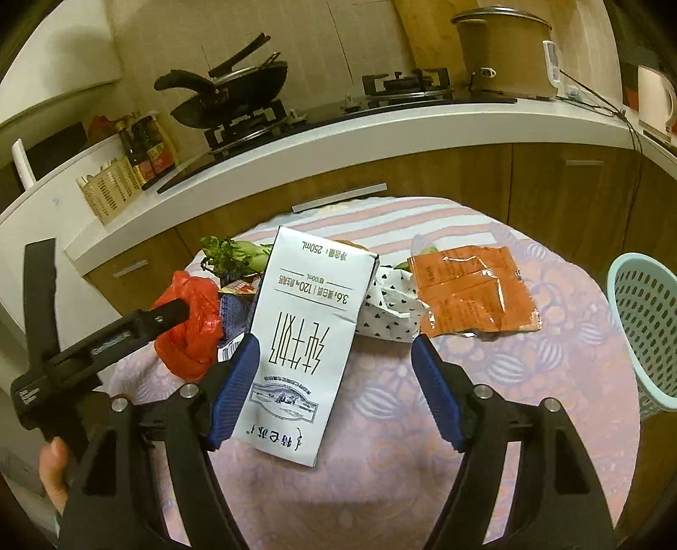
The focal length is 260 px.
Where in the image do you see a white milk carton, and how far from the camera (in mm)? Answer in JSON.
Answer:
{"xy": [305, 338], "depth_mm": 133}

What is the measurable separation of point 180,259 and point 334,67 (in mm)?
748

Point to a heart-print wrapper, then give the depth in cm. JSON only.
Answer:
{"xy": [389, 308], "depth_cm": 17.0}

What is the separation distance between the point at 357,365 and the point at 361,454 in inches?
2.76

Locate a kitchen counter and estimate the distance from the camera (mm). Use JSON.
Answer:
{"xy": [338, 140], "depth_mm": 309}

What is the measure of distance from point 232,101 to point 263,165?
25.6 cm

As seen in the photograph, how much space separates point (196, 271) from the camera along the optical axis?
34.1 centimetres

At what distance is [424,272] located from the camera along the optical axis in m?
0.210

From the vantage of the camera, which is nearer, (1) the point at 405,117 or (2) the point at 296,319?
(2) the point at 296,319

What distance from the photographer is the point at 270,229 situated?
36.0cm

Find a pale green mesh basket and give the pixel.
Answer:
(647, 321)

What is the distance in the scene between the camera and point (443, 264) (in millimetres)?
208

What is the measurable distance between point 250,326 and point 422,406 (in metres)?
0.125

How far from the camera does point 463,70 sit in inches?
18.41

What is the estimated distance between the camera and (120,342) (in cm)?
11.6

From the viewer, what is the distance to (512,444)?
0.375ft

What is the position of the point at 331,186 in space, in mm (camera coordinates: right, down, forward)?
(-9, -131, 368)

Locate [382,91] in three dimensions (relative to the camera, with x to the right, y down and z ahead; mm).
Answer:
(108, -441, 505)

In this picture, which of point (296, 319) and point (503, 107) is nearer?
point (296, 319)

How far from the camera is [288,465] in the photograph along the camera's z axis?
14.7 cm

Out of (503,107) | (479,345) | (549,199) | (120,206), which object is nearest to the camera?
(479,345)

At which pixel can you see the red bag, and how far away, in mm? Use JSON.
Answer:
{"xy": [190, 330], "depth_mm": 173}

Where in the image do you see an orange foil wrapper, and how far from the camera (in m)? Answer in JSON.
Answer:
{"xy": [473, 296], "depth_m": 0.187}
